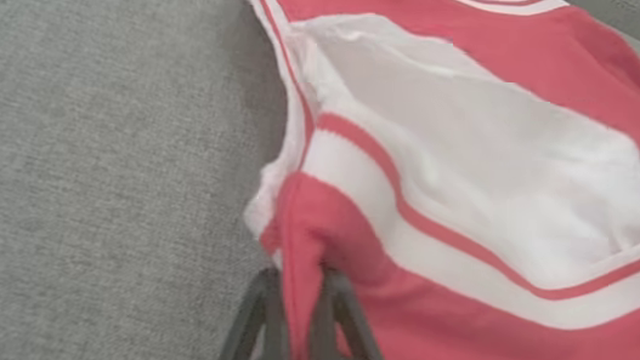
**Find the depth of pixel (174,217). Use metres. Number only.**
0.162

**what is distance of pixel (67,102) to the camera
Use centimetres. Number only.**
17.2

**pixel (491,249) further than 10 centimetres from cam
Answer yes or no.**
Yes.

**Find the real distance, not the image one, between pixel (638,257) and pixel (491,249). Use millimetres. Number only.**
61

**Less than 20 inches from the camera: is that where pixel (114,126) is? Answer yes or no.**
Yes.

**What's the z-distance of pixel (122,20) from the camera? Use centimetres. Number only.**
20.1

